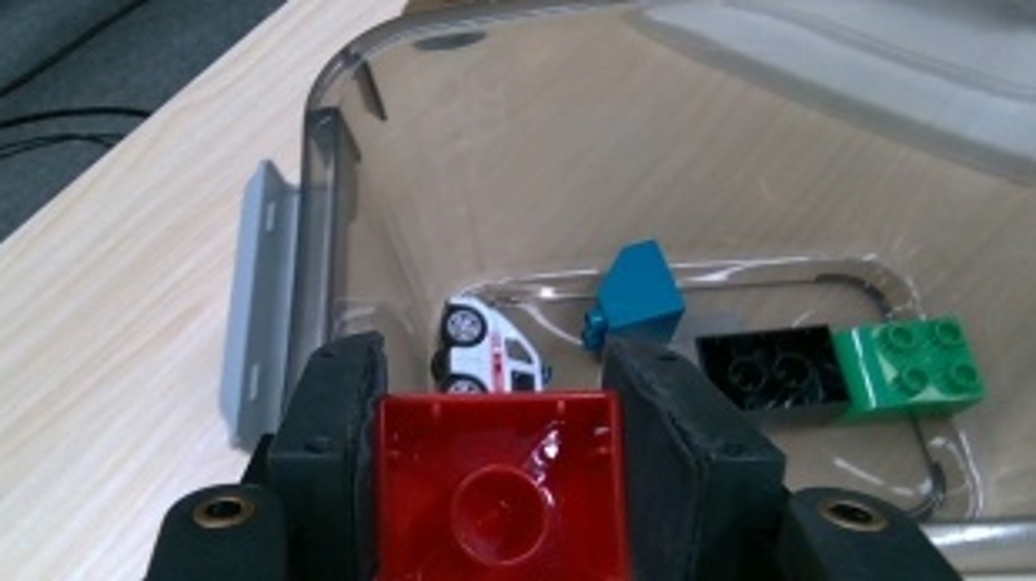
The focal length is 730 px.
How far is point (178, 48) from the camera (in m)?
1.370
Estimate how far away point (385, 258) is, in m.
0.248
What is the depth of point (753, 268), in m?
0.305
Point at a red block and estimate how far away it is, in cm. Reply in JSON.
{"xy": [502, 535], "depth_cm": 8.7}
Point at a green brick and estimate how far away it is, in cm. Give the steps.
Location: (910, 368)
Opposite edges: (905, 321), (912, 411)
Apparent size = √((912 − 905)² + (411 − 321)²) = 90 px
Physical size ≈ 3.3 cm
Distance = focal length × physical size ÷ apparent size = 730 × 3.3 ÷ 90 = 26.8 cm
